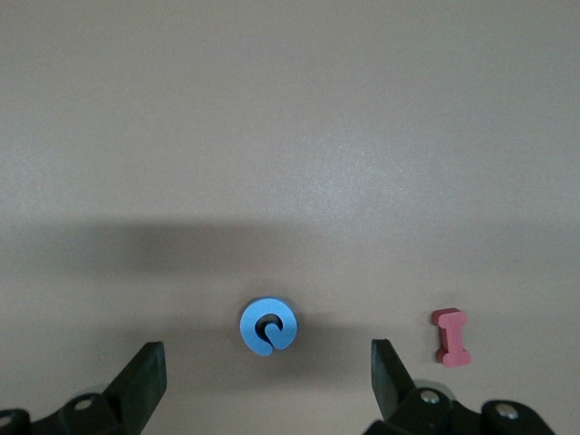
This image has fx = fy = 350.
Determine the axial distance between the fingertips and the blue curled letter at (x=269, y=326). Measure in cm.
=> I'd say 3.3 cm.
